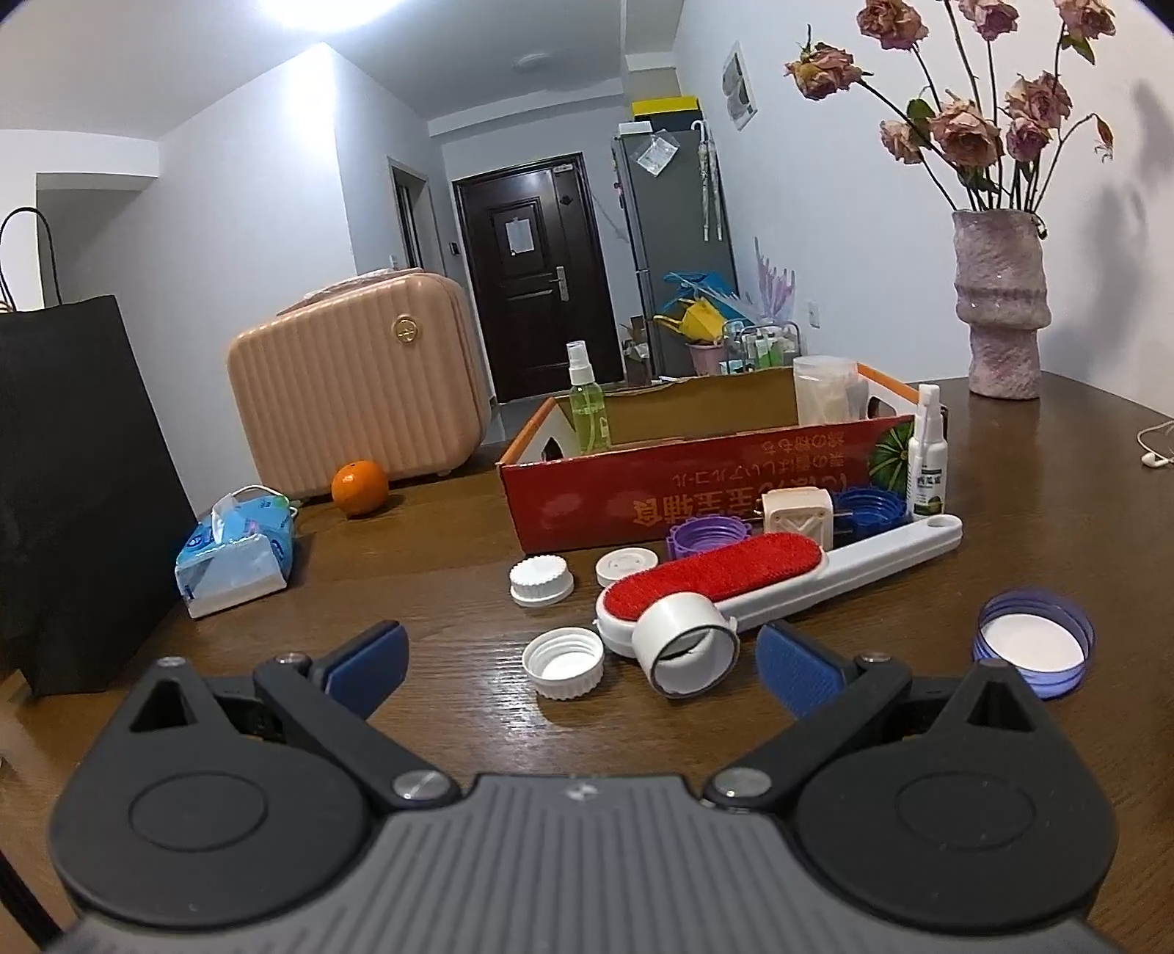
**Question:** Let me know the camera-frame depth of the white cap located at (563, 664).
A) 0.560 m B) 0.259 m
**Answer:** B

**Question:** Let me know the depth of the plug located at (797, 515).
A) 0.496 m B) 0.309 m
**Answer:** B

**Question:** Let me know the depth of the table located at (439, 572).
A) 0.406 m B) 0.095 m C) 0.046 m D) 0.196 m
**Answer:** A

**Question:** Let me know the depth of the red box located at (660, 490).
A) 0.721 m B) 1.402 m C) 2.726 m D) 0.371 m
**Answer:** D

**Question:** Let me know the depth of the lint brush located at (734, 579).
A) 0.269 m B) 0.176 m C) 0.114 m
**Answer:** A

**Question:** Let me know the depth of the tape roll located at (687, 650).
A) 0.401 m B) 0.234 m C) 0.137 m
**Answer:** B

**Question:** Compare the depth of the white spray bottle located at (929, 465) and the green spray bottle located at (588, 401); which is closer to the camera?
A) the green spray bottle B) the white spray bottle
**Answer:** B

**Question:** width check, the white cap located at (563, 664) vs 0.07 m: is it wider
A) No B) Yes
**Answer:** A

